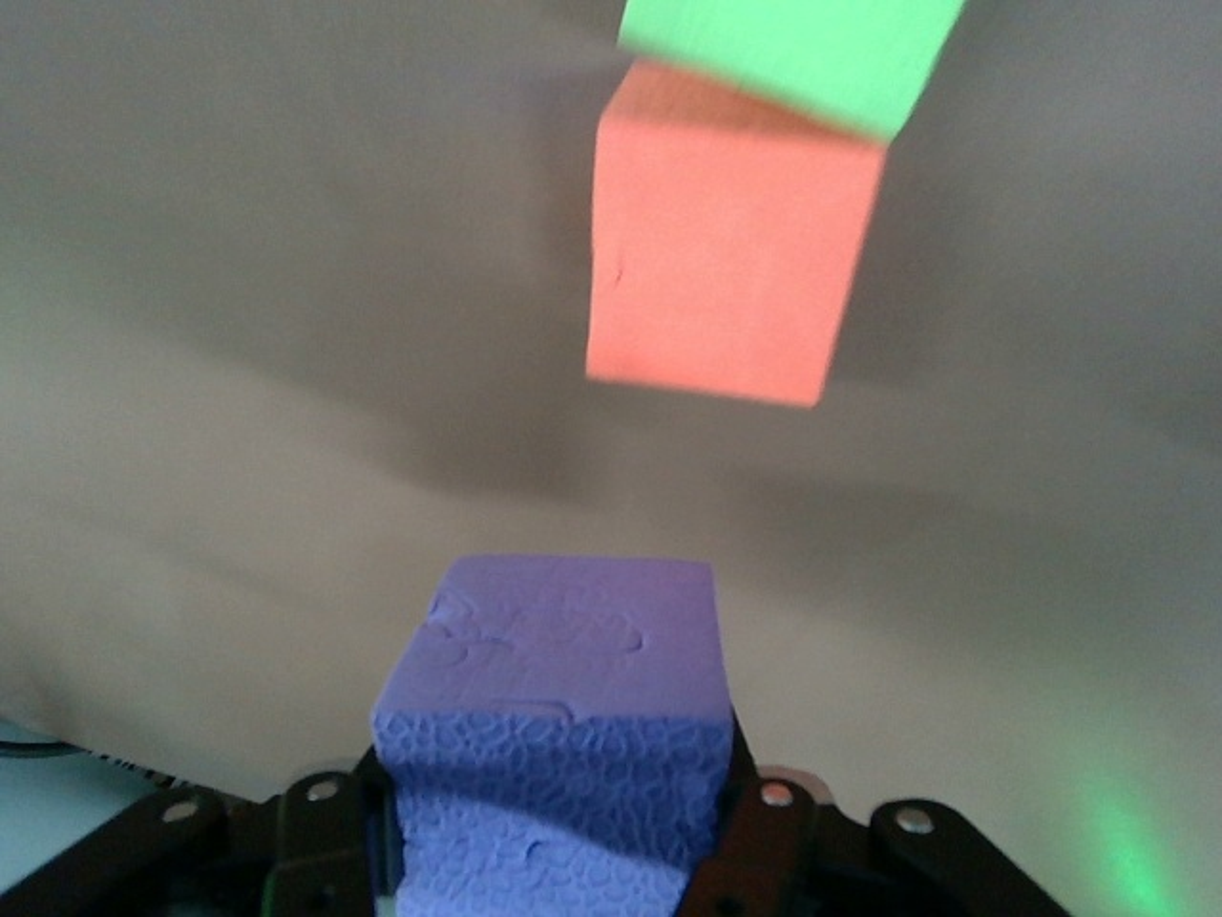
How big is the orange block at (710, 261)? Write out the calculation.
Actual span ≈ 6.6 cm
Opposite edges: (677, 386), (754, 98)
Apparent span = √((754 - 677)² + (386 - 98)²) = 298 px
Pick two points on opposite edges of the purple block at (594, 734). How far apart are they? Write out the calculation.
Actual span ≈ 5.6 cm
Opposite edges: (375, 736), (732, 734)
Apparent span = √((732 - 375)² + (736 - 734)²) = 357 px
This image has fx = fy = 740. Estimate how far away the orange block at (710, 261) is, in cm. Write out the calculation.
Distance = focal length × actual span / apparent span = 740 × 6.6 / 298 = 16.4 cm
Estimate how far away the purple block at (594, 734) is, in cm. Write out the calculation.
Distance = focal length × actual span / apparent span = 740 × 5.6 / 357 = 11.6 cm
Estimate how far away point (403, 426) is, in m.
0.283
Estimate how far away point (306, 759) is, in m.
0.458
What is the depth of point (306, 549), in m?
0.336
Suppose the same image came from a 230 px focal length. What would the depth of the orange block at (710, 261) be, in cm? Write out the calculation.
Distance = focal length × actual span / apparent span = 230 × 6.6 / 298 = 5.1 cm
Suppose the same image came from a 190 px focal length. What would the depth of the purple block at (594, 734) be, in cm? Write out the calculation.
Distance = focal length × actual span / apparent span = 190 × 5.6 / 357 = 3.0 cm
